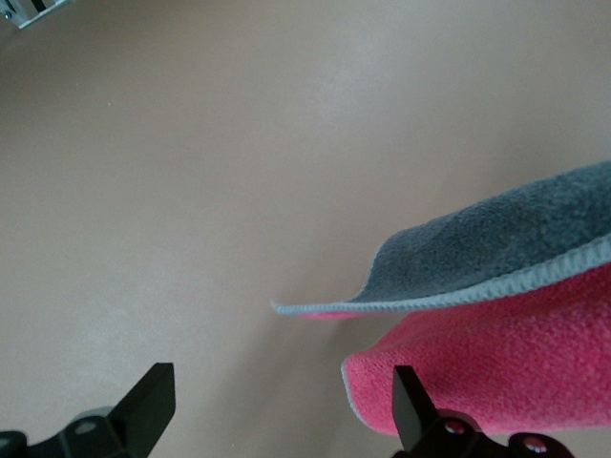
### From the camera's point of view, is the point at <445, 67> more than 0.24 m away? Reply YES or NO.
YES

